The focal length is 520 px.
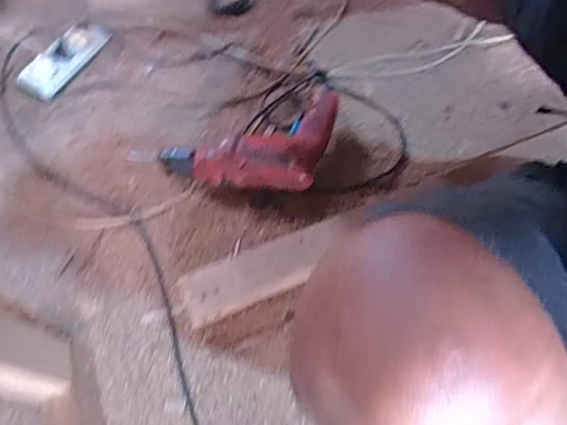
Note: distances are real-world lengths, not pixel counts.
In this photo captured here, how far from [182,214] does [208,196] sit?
4.7 centimetres

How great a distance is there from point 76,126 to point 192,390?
493 mm

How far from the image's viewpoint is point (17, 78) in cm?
84.1

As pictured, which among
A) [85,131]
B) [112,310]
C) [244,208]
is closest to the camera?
[112,310]

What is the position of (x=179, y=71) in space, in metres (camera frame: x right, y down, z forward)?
(-0.189, -0.255, 0.936)

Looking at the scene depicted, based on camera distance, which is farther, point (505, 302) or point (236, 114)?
point (236, 114)

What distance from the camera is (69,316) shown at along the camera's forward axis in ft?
2.154

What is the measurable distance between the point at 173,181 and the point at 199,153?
2.32 inches

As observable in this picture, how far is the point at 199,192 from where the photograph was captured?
78.4 centimetres

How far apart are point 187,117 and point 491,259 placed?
2.436 ft

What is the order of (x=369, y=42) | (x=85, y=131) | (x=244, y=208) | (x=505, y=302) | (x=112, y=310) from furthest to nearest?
1. (x=369, y=42)
2. (x=85, y=131)
3. (x=244, y=208)
4. (x=112, y=310)
5. (x=505, y=302)

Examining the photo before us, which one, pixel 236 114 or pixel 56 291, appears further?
pixel 236 114

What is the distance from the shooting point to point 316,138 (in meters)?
0.809

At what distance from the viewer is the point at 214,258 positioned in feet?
2.375

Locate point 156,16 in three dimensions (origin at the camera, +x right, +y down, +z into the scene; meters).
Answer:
(-0.247, -0.383, 1.006)

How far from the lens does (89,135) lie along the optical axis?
2.827ft

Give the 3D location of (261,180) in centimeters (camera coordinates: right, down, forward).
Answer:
(-3.3, -4.8, 77.2)

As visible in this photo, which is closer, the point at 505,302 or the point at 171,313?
the point at 505,302

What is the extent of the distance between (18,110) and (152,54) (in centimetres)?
24.9

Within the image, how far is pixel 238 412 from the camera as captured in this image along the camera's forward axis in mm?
603

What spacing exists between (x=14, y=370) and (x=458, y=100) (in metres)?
0.794

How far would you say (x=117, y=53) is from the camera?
91.8cm

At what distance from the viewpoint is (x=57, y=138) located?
2.752 feet
